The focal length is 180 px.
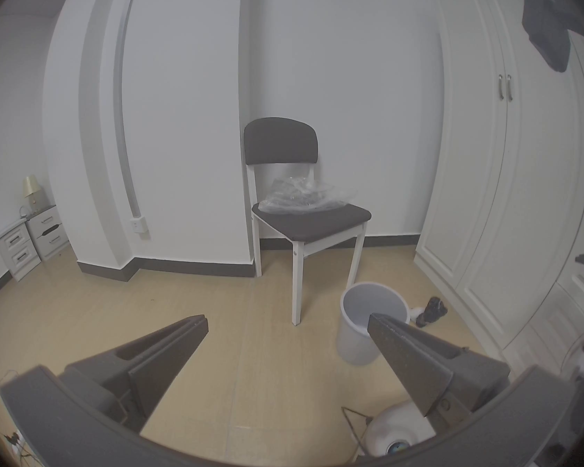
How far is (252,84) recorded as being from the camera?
77.0cm

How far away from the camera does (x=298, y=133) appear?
2.534 feet

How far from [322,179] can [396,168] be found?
19.75 inches

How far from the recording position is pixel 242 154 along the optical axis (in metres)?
0.701

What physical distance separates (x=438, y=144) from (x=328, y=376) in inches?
57.92

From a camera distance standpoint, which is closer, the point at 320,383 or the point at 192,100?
the point at 320,383

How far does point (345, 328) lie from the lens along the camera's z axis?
496 millimetres

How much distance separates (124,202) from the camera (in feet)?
2.417

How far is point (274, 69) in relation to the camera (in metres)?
0.735

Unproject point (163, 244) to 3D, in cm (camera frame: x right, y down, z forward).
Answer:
(-73.0, 6.7, 87.9)

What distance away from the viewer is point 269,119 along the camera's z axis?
0.683 meters

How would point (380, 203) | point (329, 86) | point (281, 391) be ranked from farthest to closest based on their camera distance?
point (380, 203) → point (329, 86) → point (281, 391)

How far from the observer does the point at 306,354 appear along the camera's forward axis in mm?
603

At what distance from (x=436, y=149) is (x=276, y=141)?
1.104 meters

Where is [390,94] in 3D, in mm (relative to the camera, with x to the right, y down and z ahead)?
(591, -812, 810)

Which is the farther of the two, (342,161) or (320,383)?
(342,161)

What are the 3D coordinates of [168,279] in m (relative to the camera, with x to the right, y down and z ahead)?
(-0.721, 0.278, 0.907)

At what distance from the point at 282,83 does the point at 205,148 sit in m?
0.555

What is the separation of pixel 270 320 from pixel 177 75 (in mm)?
1141

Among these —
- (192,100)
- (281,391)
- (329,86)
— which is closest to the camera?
(281,391)

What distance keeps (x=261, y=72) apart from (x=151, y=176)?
78.5cm

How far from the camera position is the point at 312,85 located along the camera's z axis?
0.788m

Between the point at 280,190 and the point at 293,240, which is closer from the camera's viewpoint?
the point at 293,240
